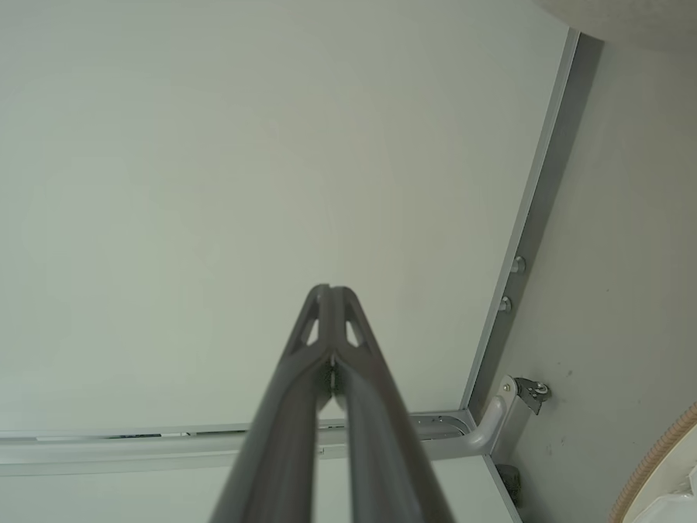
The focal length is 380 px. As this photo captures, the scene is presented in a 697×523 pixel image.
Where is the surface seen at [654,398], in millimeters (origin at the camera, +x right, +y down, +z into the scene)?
(421, 189, 542)

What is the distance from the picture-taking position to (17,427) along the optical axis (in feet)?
2.501

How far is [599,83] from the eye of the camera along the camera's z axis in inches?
24.85

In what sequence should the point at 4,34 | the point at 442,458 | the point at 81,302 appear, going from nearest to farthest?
the point at 4,34
the point at 81,302
the point at 442,458

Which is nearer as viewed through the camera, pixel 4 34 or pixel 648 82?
pixel 4 34

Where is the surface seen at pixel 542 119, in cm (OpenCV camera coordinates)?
(31.5, -23.2, 64.3)

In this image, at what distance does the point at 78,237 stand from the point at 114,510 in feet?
1.664

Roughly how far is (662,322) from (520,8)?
480 mm

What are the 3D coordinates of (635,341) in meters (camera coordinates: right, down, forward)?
(0.415, 0.117, 0.574)

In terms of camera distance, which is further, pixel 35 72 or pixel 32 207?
pixel 32 207

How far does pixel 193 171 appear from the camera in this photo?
59.3 cm

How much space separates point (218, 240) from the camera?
0.654 meters

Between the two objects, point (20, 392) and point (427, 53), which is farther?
point (20, 392)

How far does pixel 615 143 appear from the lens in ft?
1.988

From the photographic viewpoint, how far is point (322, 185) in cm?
64.3

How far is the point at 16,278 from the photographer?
0.612 m

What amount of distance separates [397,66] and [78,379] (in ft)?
2.754

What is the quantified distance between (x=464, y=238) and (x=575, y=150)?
0.237m

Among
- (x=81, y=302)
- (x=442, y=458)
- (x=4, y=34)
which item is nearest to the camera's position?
(x=4, y=34)

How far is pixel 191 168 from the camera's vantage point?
1.935ft

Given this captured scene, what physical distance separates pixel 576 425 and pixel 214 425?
29.08 inches

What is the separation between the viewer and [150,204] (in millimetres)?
602

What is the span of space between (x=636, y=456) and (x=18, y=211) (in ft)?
3.340
